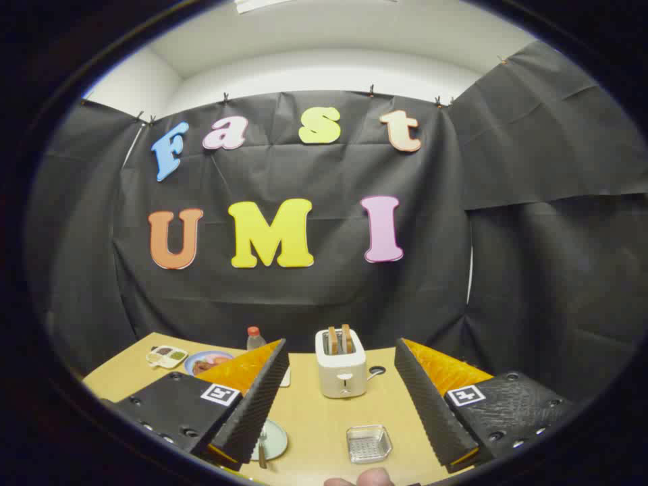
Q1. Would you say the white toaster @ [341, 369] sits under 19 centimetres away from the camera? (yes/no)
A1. No

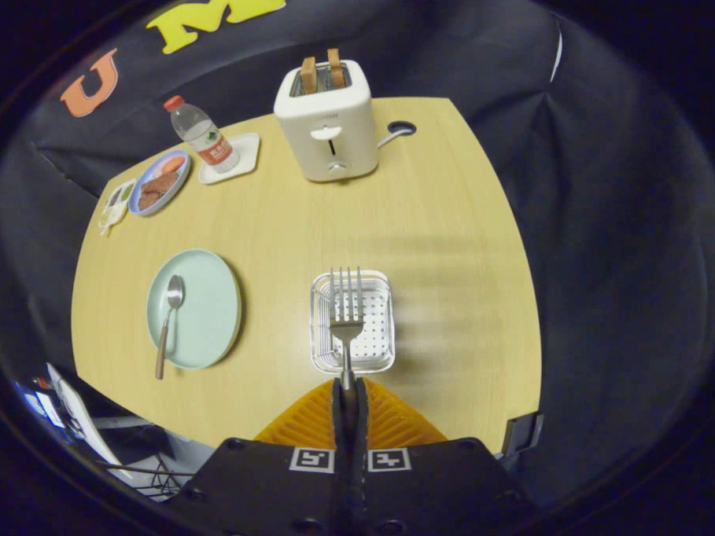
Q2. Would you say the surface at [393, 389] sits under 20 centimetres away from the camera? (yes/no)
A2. No

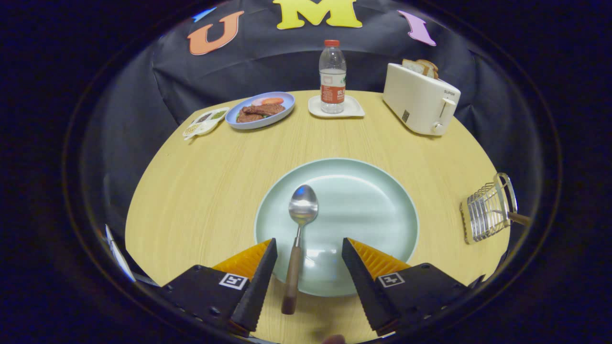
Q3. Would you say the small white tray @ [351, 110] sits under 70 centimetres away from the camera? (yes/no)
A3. Yes

